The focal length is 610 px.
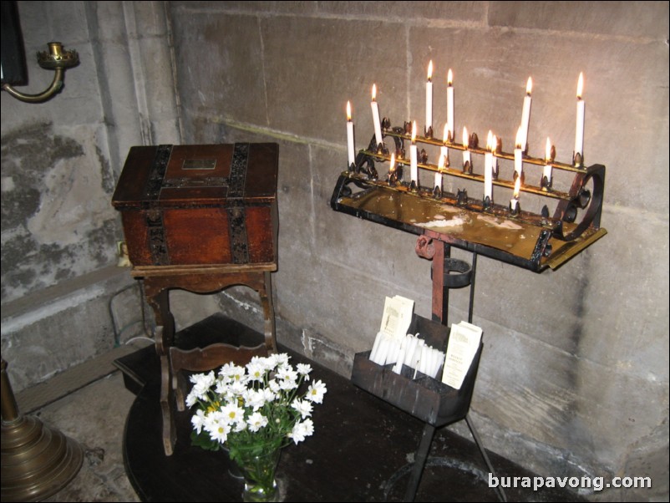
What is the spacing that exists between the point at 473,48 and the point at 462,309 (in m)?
1.02

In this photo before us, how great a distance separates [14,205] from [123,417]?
128 centimetres

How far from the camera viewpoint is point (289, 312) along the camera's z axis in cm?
336

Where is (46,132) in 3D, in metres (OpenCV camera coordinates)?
(-1.57, -0.65, 3.30)

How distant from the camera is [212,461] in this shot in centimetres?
254

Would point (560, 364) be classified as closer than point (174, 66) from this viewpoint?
Yes

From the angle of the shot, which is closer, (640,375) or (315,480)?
(640,375)

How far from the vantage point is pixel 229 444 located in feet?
6.72

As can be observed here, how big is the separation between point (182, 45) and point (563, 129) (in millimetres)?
2115

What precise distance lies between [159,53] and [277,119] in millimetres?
885

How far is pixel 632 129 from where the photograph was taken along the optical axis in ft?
5.98

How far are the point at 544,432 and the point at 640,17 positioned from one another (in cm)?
154

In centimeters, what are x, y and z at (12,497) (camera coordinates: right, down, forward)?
(-149, 114, 280)

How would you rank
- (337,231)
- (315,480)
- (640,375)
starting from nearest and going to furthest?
1. (640,375)
2. (315,480)
3. (337,231)

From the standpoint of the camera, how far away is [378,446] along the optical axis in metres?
2.57

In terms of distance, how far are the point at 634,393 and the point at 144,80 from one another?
279 centimetres

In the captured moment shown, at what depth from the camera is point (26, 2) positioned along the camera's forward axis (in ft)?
10.1

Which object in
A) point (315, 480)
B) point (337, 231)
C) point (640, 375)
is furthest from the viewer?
point (337, 231)

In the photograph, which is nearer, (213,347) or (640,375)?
(640,375)

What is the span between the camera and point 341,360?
3.13 m

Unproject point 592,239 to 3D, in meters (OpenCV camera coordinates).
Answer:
(0.80, -0.04, 1.89)

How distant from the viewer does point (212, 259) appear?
2512mm

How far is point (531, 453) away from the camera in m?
2.46
